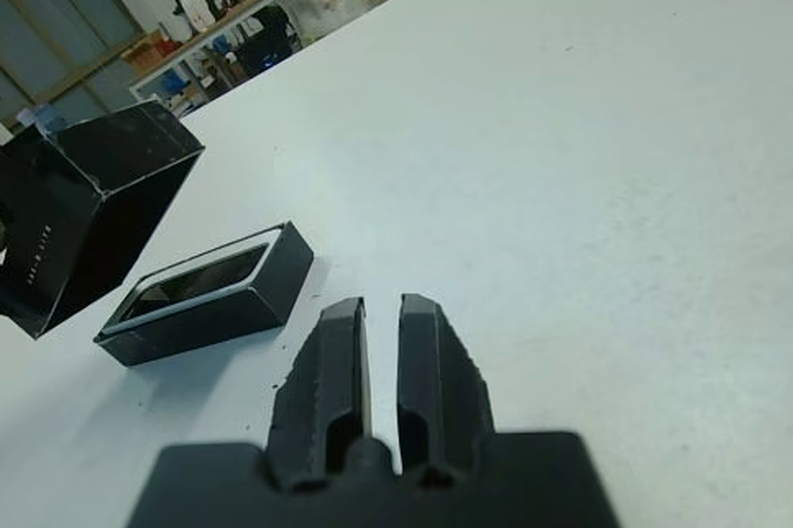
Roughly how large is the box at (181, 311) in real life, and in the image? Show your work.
Actual size ≈ 11.3 cm
Endpoints: (98, 344), (310, 263)
Apparent size = √((310 - 98)² + (344 - 263)²) = 227 px
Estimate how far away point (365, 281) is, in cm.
19.6
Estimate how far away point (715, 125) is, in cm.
15.8
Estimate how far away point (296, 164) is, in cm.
33.5
